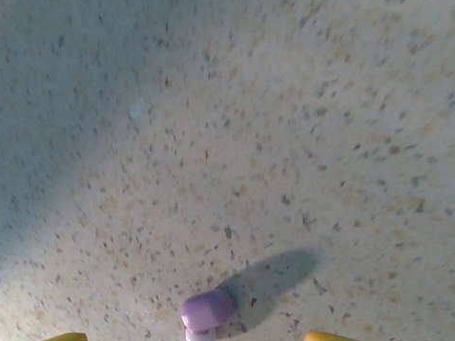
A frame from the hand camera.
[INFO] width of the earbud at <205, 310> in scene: 0.02 metres.
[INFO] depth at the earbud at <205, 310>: 0.14 metres.
